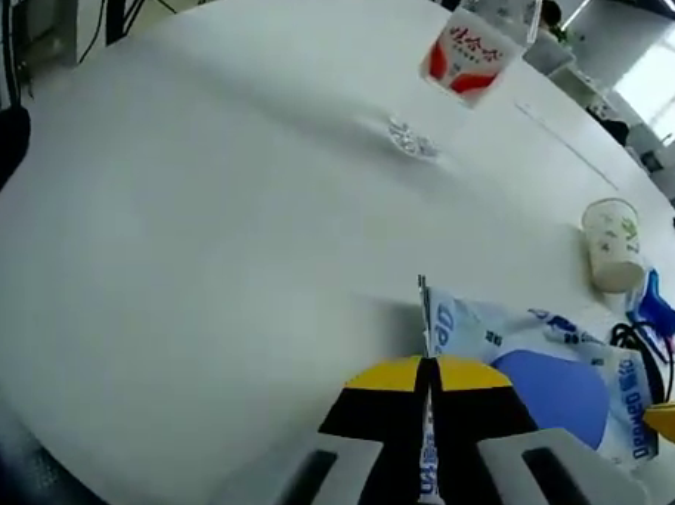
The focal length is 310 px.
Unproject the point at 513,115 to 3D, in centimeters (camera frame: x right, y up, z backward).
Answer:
(25.2, 20.3, -37.5)

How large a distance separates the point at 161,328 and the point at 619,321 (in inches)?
14.48

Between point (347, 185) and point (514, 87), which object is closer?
point (347, 185)

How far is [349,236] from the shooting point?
172 mm

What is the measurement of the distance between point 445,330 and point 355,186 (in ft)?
0.34

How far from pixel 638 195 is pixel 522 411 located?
33.37 inches

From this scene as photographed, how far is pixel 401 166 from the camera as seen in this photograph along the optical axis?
0.717 ft

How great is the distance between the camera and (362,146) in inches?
8.51

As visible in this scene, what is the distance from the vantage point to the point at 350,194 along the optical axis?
18.9cm

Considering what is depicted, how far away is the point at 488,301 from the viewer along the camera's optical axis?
0.18 meters

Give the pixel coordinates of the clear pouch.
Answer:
(533,363)

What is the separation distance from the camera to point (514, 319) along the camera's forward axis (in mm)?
162

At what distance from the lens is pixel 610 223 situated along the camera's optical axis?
0.21 metres

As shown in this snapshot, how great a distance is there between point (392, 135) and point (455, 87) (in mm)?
68

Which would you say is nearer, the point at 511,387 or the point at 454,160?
the point at 511,387

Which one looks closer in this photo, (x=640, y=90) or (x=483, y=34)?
(x=483, y=34)

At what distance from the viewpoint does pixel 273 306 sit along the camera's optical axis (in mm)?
139

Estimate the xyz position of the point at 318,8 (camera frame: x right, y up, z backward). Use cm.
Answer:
(-5.3, 34.7, -35.5)
